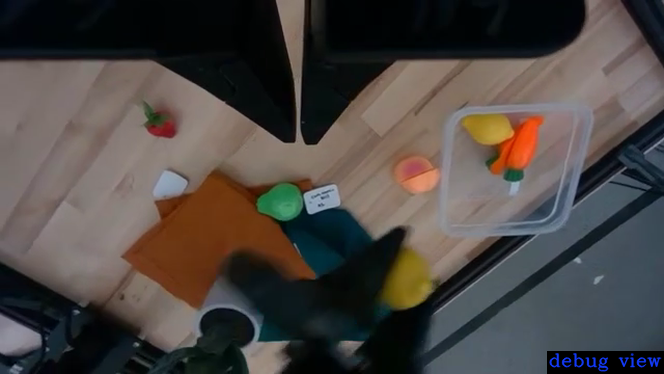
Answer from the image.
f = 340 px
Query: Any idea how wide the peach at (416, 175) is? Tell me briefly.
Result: Approximately 2.2 inches.
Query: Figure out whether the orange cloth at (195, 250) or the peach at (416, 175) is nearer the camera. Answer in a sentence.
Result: The peach is in front.
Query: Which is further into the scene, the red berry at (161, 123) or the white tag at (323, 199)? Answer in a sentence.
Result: It would be the white tag.
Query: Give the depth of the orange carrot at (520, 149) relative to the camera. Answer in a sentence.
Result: The depth is 16.9 inches.
